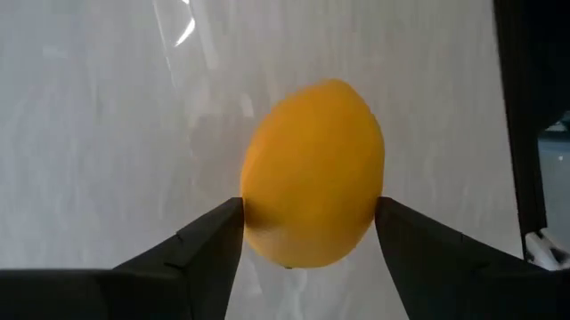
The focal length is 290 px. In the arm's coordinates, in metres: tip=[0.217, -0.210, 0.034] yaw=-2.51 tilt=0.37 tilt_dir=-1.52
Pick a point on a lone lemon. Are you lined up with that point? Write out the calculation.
Lone lemon: at (313, 185)
Where the gripper would land: (313, 212)
Offset right in the image: about -0.003 m
Offset up in the image: about 0.011 m
Image right, in the arm's axes = (cos(yaw), sin(yaw)) = (cos(-2.51), sin(-2.51)) = (-0.807, -0.590)
Image up, in the arm's axes = (-sin(yaw), cos(yaw)) = (0.590, -0.807)
Move = offset right * image right + offset up * image up = -0.003 * (-0.807, -0.590) + 0.011 * (0.590, -0.807) = (0.009, -0.007) m
Goal = tip + move = (0.217, -0.210) + (0.009, -0.007) = (0.226, -0.217) m
Length of the move = sqrt(0.009^2 + (-0.007)^2) = 0.011 m
Lined up (within 0.02 m)? 0.011 < 0.02, so yes
